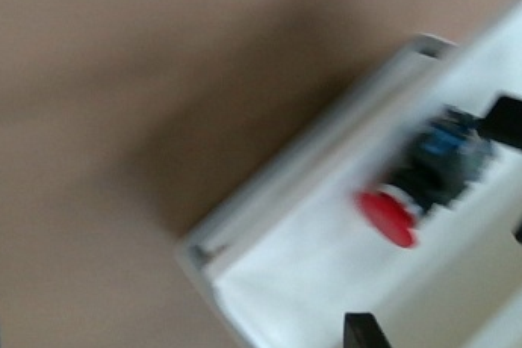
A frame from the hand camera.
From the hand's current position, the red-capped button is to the right.
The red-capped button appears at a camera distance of 0.309 m.
